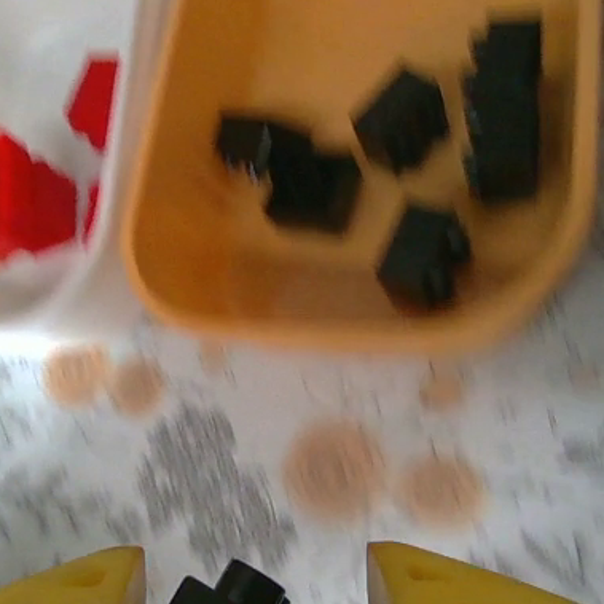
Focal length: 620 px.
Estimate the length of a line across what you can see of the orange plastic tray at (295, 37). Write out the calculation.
Actual size ≈ 16.1 cm
Edges: (145, 143), (594, 157)
Size in the image = √((594 − 145)² + (157 − 143)²) = 449 px
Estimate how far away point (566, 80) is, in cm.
22.4
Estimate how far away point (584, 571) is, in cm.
20.2
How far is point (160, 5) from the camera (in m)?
0.29
